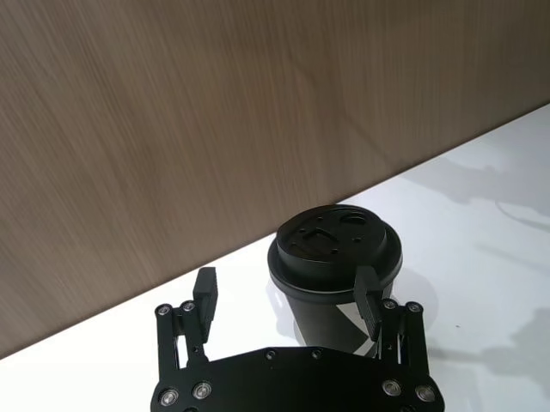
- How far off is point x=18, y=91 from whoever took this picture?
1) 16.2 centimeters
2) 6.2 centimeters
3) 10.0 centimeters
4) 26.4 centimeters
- 4)
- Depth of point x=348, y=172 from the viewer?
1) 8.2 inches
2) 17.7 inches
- 2)
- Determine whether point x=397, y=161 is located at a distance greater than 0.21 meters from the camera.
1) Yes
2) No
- 1)
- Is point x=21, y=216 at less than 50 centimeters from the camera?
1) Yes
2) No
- 1)
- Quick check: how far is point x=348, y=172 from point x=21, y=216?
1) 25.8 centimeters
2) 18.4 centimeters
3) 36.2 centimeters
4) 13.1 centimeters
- 3)
